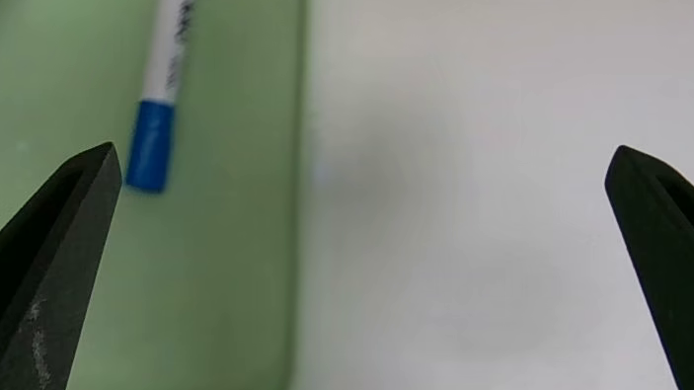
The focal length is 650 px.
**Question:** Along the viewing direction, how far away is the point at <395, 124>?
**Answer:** About 28.6 cm.

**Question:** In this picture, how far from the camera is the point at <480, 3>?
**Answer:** About 29.5 cm.

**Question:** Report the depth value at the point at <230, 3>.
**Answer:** About 30.1 cm.

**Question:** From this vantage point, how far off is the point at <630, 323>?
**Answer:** About 26.5 cm.

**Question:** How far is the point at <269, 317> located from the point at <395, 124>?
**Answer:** About 10.0 cm.

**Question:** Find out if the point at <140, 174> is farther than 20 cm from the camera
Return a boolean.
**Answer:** True

